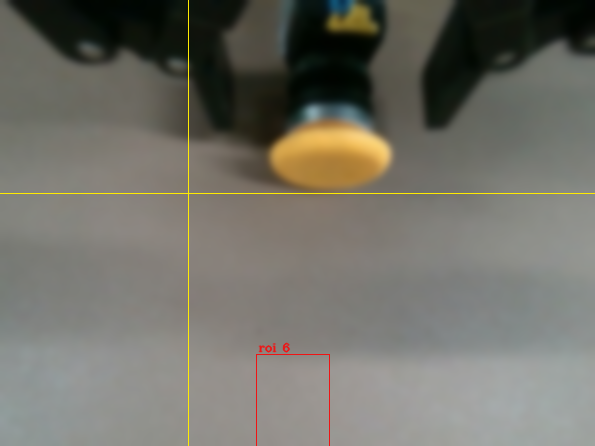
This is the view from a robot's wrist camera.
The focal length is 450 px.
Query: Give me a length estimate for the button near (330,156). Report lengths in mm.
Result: roughly 38 millimetres
